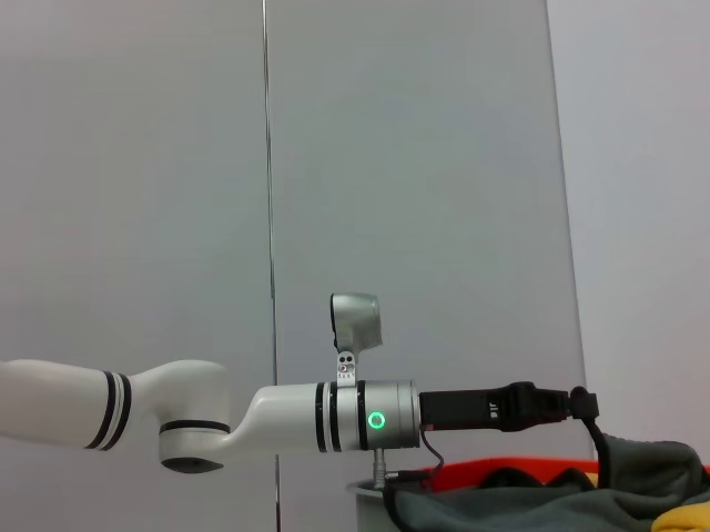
The estimated depth of pixel (439, 216) from the camera is 836 millimeters.
The estimated depth of pixel (677, 350) from the camera is 729 millimeters.
The estimated depth of pixel (408, 176) from the camera is 830 millimeters.
The estimated depth of pixel (88, 438) from the camera is 435 millimeters.
The estimated depth of pixel (571, 440) from the camera is 845 millimeters.
The estimated depth of pixel (166, 263) from the camera is 732 millimeters.
The estimated depth of pixel (547, 263) from the camera is 872 millimeters.
